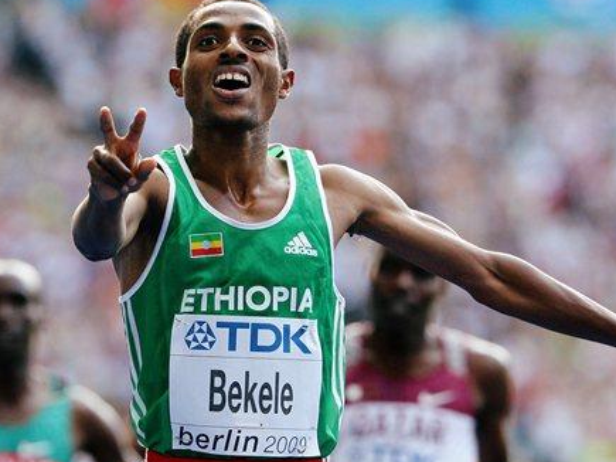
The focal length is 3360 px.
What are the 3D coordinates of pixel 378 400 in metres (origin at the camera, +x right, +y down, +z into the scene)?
(0.31, 0.74, 14.64)

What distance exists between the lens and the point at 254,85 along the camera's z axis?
9219 mm

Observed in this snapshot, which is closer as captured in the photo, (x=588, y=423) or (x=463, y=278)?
(x=463, y=278)

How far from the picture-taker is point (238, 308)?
29.3 feet

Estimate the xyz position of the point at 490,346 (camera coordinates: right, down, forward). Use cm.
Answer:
(84, 53, 1538)

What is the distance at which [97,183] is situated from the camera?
7.89 m

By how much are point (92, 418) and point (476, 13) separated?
29392 millimetres

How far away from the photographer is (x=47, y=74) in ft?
127

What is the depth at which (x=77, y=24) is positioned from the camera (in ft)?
131

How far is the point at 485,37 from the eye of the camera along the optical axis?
45294 millimetres

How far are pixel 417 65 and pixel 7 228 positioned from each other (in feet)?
37.1

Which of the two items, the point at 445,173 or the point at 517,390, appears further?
the point at 445,173

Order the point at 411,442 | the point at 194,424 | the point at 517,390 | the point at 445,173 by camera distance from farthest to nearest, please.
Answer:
the point at 445,173 > the point at 517,390 > the point at 411,442 > the point at 194,424

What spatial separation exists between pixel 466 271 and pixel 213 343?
2.75 feet

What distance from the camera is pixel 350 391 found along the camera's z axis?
14741 mm

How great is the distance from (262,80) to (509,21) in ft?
121

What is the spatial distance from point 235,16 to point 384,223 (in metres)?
0.76

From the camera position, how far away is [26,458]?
53.6ft

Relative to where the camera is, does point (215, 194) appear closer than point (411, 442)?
Yes

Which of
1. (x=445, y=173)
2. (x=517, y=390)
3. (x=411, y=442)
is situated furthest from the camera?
(x=445, y=173)

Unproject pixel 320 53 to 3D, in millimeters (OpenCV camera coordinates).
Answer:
(163, -2273, 42913)

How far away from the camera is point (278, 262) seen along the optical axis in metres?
9.05

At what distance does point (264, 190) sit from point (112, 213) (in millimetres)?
1361
